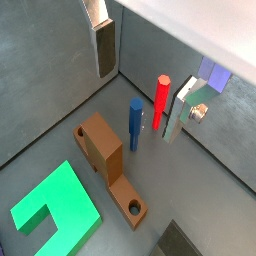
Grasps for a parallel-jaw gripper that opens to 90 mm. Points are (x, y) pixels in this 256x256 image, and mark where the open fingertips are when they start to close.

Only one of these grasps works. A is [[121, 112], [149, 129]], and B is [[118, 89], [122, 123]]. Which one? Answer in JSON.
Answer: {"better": "A", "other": "slips"}

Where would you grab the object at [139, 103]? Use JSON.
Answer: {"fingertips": [[123, 118], [147, 121]]}

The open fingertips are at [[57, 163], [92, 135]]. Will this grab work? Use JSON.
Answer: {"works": false, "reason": "finger_hits_object"}

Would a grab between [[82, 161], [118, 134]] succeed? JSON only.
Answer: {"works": true}

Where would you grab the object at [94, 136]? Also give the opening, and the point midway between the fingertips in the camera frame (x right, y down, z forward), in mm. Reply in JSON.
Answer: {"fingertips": [[85, 170], [123, 135]], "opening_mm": 72, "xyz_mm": [-30, 27, 243]}

